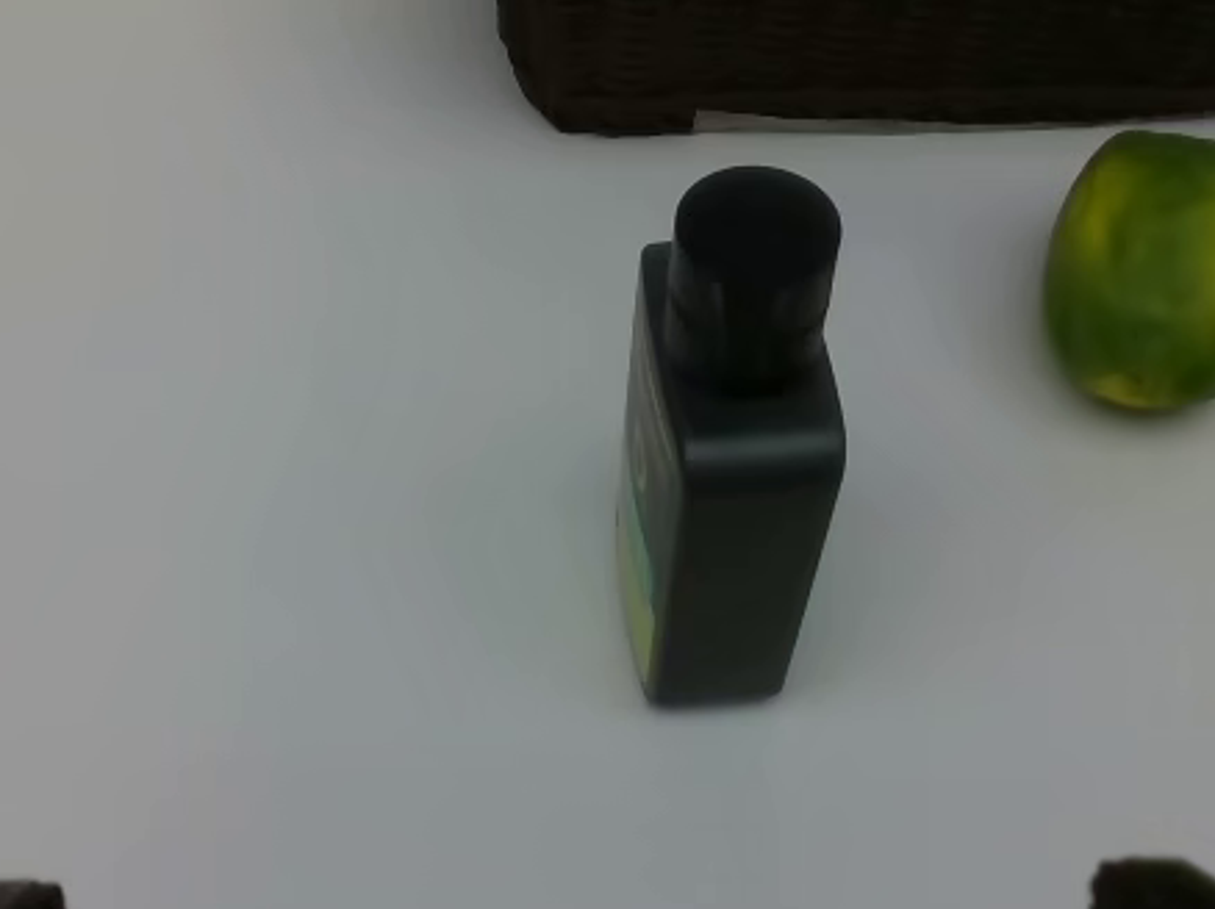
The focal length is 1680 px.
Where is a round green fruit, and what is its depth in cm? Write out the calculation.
Position in the image: (1169, 267)
Edge pixels: (1133, 411), (1196, 138)
Apparent size = sqrt((1196 - 1133)**2 + (411 - 138)**2) = 280 px
True size ~ 7.7 cm
Distance = focal length * true size / apparent size = 1680 * 7.7 / 280 = 46.2 cm
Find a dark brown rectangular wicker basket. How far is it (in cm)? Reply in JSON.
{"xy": [905, 6], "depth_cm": 48.4}
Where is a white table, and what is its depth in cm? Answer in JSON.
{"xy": [48, 394], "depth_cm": 46.8}
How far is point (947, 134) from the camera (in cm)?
53.6
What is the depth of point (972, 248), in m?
0.507
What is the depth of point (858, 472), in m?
0.457
